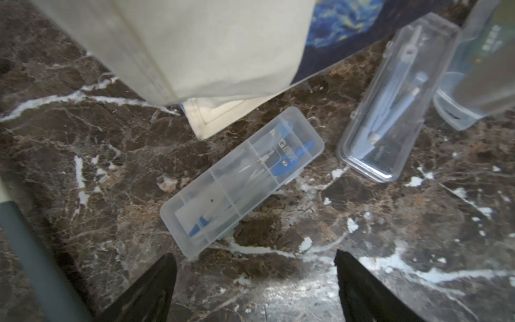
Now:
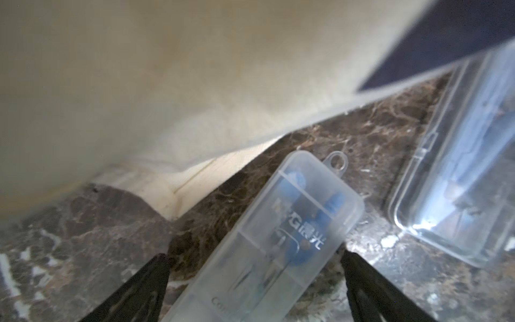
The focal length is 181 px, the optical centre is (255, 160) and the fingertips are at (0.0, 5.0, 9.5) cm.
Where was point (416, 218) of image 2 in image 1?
[351, 151]
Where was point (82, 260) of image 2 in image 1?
[132, 167]
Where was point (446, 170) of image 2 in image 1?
[369, 124]
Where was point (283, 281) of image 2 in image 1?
[266, 178]
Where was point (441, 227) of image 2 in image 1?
[366, 158]
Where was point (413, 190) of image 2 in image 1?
[353, 137]
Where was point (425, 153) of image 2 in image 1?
[359, 115]
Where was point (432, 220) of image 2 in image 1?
[361, 153]
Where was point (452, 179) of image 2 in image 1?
[372, 130]
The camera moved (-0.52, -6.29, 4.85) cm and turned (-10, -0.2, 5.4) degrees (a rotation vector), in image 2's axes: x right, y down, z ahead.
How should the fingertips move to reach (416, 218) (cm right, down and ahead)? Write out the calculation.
Same point in image 1: (351, 151)
Lens distortion: small
With the camera's turn undone = (351, 151) rotated by (10, 0.2, -5.4) degrees = (352, 109)
Parallax in y = 109 - 218 = -109 px
Pixels from centre = 109 - 160 = -51 px
Depth = (focal length × move down - pixels from centre × move ahead) / parallax = (181 × (-6.29) - (-51) × 4.85) / (-109) = (-1138.49 - (-247.35)) / (-109) = -891.14 / (-109) = 8.2 cm
Right of the camera = (x - centre x) × depth / focal length = (416 - 255) × 8.2 / 181 = 7.3 cm
Down from the camera = (y - centre y) × depth / focal length = (218 - 160) × 8.2 / 181 = 2.6 cm
From the fingertips = (right, down, depth) - fingertips = (7.3, 2.6, 8.2) - (0.0, 5.0, 9.5) = (7.3, -2.4, -1.3) cm
Between the fingers? no
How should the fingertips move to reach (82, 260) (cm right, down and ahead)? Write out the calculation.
Same point in image 1: (132, 167)
Lens distortion: small
With the camera's turn undone = (132, 167) rotated by (10, 0.2, -5.4) degrees = (132, 147)
Parallax in y = 147 - 260 = -113 px
Pixels from centre = 147 - 160 = -13 px
Depth = (focal length × move down - pixels from centre × move ahead) / parallax = (181 × (-6.29) - (-13) × 4.85) / (-113) = (-1138.49 - (-63.05)) / (-113) = -1075.44 / (-113) = 9.5 cm
Right of the camera ≈ -9.1 cm
Down from the camera ≈ 5.0 cm
From the fingertips = (right, down, depth) - fingertips = (-9.1, 5.0, 9.5) - (0.0, 5.0, 9.5) = (-9.1, 0.0, 0.0) cm
Between the fingers? no
